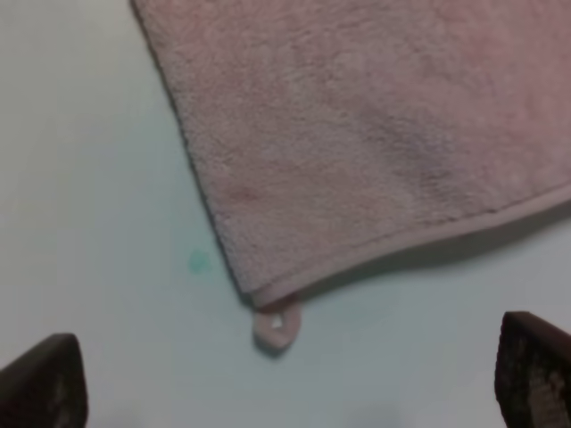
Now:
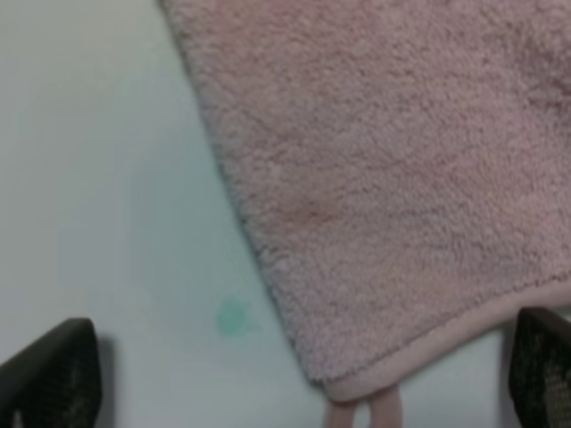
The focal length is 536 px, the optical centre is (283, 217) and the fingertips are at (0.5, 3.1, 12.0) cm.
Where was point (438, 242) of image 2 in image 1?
[318, 213]
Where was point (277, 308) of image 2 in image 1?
[223, 251]
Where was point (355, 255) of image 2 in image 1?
[269, 219]
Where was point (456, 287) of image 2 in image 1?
[328, 240]
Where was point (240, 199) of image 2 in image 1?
[205, 184]
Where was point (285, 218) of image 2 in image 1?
[230, 196]
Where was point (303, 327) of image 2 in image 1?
[237, 260]
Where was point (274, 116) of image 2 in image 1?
[226, 138]
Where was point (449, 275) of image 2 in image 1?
[324, 233]
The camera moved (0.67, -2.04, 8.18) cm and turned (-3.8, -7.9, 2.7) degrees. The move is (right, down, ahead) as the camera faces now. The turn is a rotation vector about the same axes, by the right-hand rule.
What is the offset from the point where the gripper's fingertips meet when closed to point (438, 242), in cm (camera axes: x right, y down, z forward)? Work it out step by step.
Match in image 1: (318, 213)
Lens distortion: small
Corrected for the turn = (318, 213) rotated by (3.8, 7.9, -2.7) degrees = (392, 173)
Disparity in y = 173 - 242 = -69 px
Pixels from centre = 173 - 217 = -44 px
Depth = (focal length * move down - pixels from centre * move ahead) / disparity = (536 * (-2.04) - (-44) * 8.18) / (-69) = (-1093.44 - (-359.92)) / (-69) = -733.52 / (-69) = 10.6 cm
Right of the camera = (x - centre x) * depth / focal length = (438 - 283) * 10.6 / 536 = 3.1 cm
Down from the camera = (y - centre y) * depth / focal length = (242 - 217) * 10.6 / 536 = 0.5 cm
Offset = (right, down, depth) - fingertips = (3.1, 0.5, 10.6) - (0.5, 3.1, 12.0) = (2.6, -2.6, -1.4) cm
Would the fingertips close on that exact spot? no
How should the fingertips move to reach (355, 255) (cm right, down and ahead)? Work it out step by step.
Match in image 1: (269, 219)
Lens distortion: small
Corrected for the turn = (269, 219) rotated by (3.8, 7.9, -2.7) degrees = (342, 182)
Disparity in y = 182 - 255 = -73 px
Pixels from centre = 182 - 217 = -35 px
Depth = (focal length * move down - pixels from centre * move ahead) / disparity = (536 * (-2.04) - (-35) * 8.18) / (-73) = (-1093.44 - (-286.3)) / (-73) = -807.14 / (-73) = 11.1 cm
Right of the camera = (x - centre x) * depth / focal length = (355 - 283) * 11.1 / 536 = 1.5 cm
Down from the camera = (y - centre y) * depth / focal length = (255 - 217) * 11.1 / 536 = 0.8 cm
Offset = (right, down, depth) - fingertips = (1.5, 0.8, 11.1) - (0.5, 3.1, 12.0) = (1.0, -2.3, -0.9) cm
Would the fingertips close on that exact spot? no
